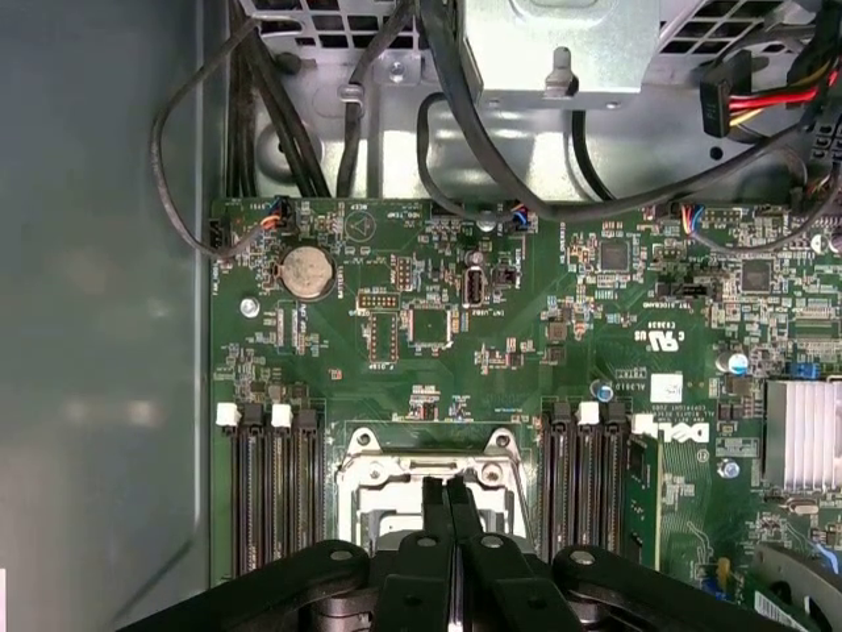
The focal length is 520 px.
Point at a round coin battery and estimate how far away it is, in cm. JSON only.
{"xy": [305, 270], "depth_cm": 20.7}
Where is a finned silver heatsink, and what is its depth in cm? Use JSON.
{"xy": [801, 436], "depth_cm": 20.4}
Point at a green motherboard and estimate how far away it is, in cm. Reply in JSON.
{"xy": [434, 331], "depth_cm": 21.4}
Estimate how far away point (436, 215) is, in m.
0.212
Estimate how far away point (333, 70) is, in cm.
22.8
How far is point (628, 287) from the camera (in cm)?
21.4
